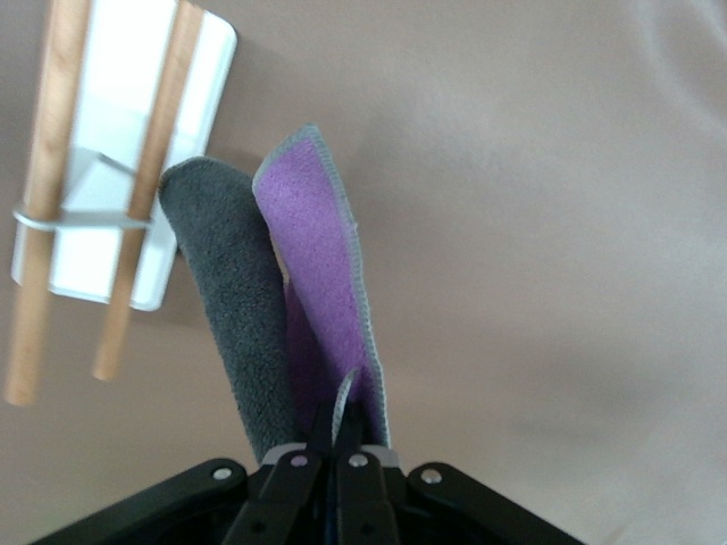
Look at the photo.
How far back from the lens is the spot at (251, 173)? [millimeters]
around 360 millimeters
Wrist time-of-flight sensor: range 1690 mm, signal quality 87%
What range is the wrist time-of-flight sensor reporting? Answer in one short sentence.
The sensor reports a range of 1690 mm.
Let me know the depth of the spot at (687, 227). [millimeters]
around 545 millimeters
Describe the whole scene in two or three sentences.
A black gripper at the bottom of the view holds folded fabric, with a dark grey part and a purple part edged in pale stitching. At the upper left, two light wooden rods lie across a white rounded plate with a pale band around them. The background is a plain, smooth brownish-grey surface.
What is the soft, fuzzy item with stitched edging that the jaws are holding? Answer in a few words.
A folded cloth
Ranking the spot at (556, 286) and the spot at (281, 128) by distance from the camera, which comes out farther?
the spot at (556, 286)
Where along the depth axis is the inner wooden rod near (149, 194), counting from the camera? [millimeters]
around 247 millimeters
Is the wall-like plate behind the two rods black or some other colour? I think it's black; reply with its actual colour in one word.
White
